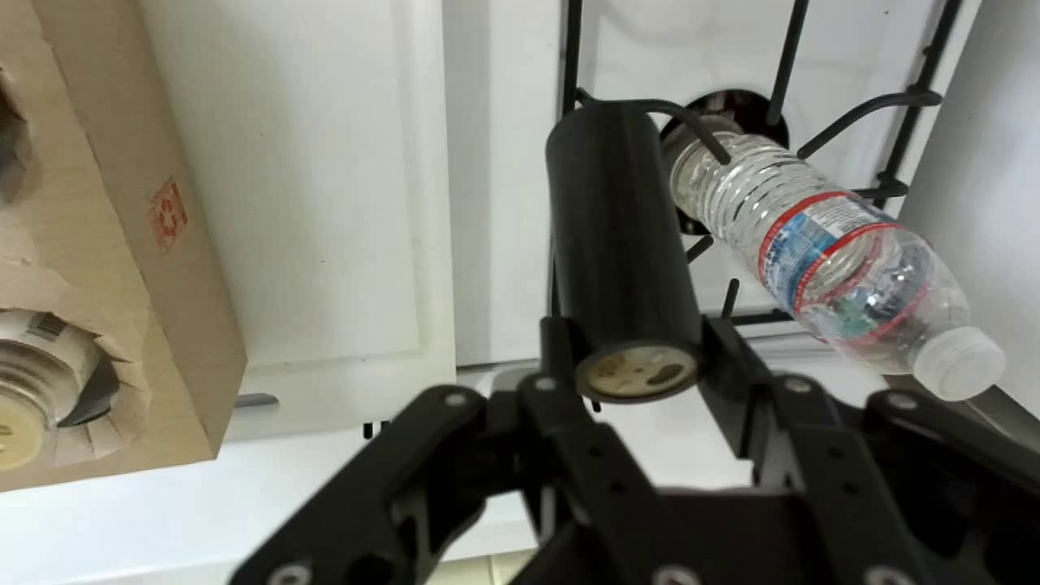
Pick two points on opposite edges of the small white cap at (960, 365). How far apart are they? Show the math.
Real size: about 2.9 cm
Opposite edges: (933, 338), (984, 389)
Size in the image = sqrt((984 - 933)^2 + (389 - 338)^2) = 72 px
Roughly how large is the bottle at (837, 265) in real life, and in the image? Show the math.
Real size: about 21.2 cm
Opposite edges: (677, 155), (998, 376)
Size in the image = sqrt((998 - 677)^2 + (376 - 155)^2) = 390 px
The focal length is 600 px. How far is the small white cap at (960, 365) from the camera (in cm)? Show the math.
Depth = focal length * real size / size in the image = 600 * 2.9 / 72 = 24.2 cm
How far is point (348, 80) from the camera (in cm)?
26.9
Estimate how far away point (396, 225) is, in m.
0.312
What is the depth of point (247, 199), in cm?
28.9
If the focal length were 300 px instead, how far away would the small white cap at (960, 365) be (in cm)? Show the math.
Depth = focal length * real size / size in the image = 300 * 2.9 / 72 = 12.1 cm
